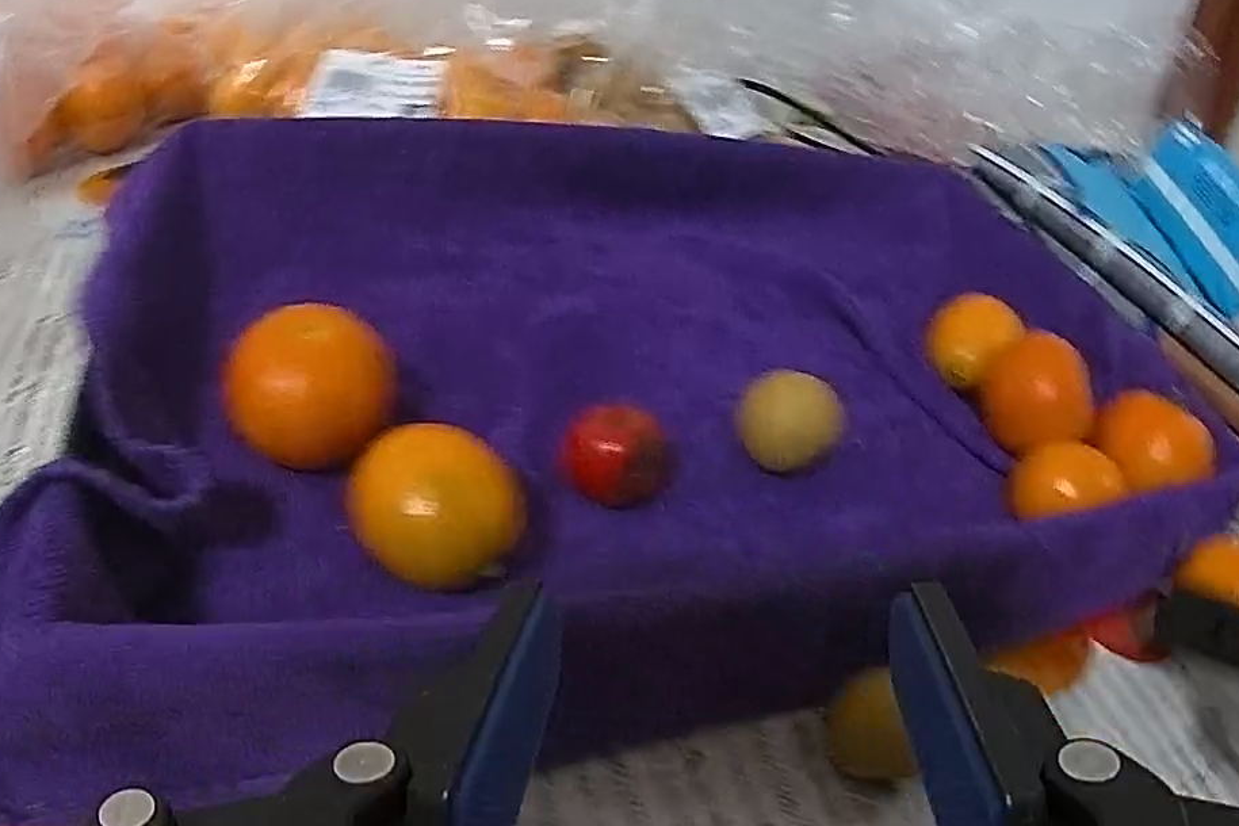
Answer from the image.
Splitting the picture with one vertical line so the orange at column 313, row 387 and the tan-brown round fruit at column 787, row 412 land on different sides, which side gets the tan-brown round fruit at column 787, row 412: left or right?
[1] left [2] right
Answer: 2
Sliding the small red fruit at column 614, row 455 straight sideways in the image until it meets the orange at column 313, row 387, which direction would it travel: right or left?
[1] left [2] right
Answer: 1
